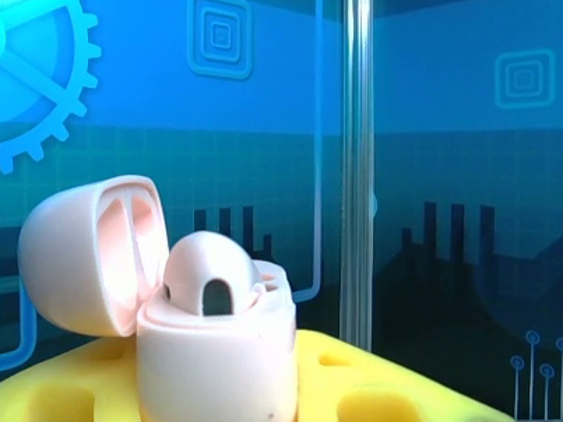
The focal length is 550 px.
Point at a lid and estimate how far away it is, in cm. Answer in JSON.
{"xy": [112, 213], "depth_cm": 8.2}
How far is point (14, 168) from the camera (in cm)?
57.9
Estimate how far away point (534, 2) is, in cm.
71.0
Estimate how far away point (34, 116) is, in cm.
59.2
